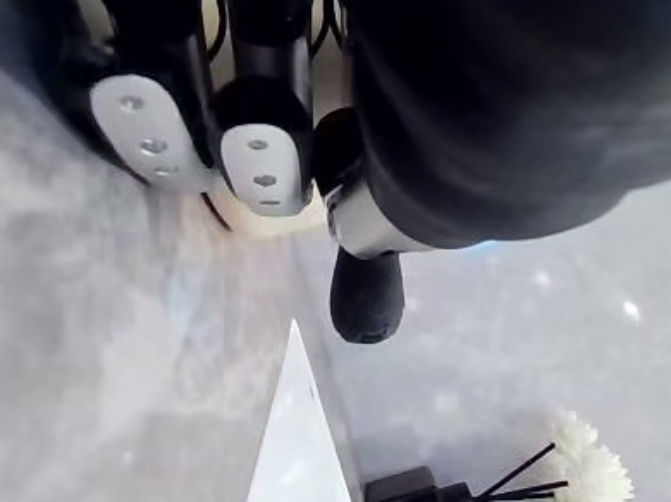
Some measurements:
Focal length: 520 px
> Depth of the point at (561, 162) from the viewer?
The point at (561, 162) sits about 6.4 cm away.
> distance from camera to the point at (439, 150)?
That's 6.9 cm.
> need distance the point at (178, 198) to the point at (561, 148)
~9.6 cm
